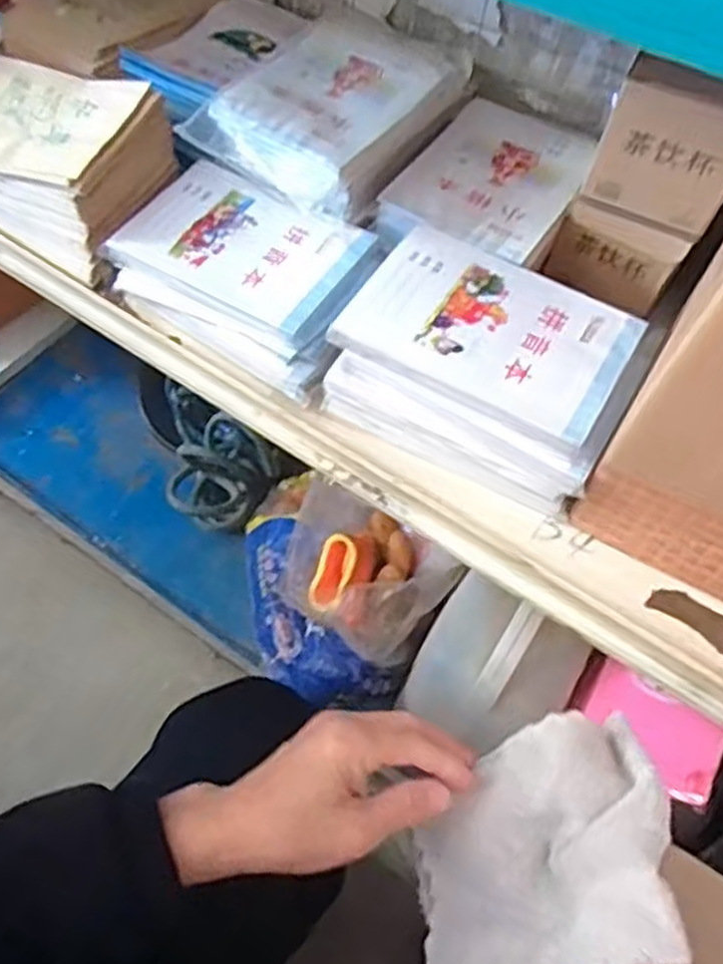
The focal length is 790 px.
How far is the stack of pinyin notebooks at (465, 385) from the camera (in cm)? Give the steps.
Opposite edges: (338, 315), (595, 428)
True size ≈ 21.0 cm
Apparent size = √((595 - 338)² + (428 - 315)²) = 281 px
Distance = focal length · true size / apparent size = 790 · 21.0 / 281 = 59.0 cm
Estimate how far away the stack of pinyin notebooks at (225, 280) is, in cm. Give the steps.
Opposite edges: (109, 238), (332, 354)
True size ≈ 21.4 cm
Apparent size = √((332 - 109)² + (354 - 238)²) = 251 px
Distance = focal length · true size / apparent size = 790 · 21.4 / 251 = 67.4 cm
